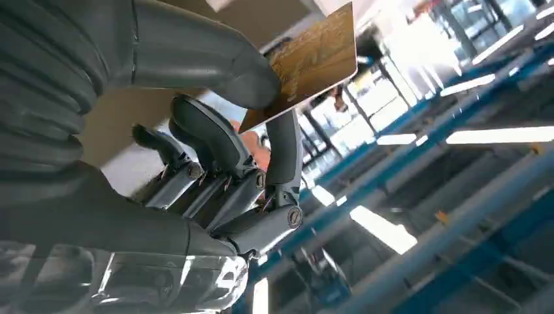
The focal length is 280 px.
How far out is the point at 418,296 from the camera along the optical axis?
211.0 cm

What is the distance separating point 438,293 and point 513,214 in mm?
834

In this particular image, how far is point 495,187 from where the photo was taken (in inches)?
88.98

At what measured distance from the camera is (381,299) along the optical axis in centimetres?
232.5

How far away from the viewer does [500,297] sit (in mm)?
1860

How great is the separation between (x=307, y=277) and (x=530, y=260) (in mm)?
1559

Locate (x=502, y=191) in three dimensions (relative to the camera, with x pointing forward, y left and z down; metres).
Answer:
(2.227, -1.790, 0.255)

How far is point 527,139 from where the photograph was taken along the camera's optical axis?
2484mm

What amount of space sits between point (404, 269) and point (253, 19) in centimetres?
247.3

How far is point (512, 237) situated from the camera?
2.075 m

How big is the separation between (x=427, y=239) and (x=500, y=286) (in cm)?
53.9

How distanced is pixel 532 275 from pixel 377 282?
39.41 inches

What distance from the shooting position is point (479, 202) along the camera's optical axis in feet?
7.452

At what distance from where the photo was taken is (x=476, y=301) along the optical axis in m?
1.921

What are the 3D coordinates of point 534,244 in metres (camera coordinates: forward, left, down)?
(1.950, -1.788, 0.597)

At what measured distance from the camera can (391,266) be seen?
2336 mm

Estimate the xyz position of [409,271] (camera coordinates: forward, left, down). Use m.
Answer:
(2.316, -1.089, 0.923)
